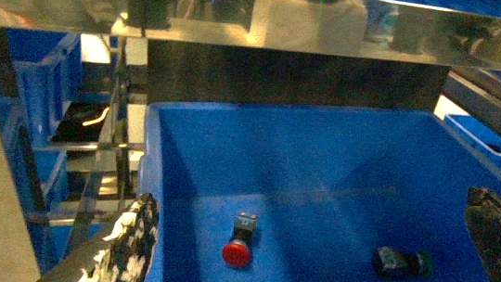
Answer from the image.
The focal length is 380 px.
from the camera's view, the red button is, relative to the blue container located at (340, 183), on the left.
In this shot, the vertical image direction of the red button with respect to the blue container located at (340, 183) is down.
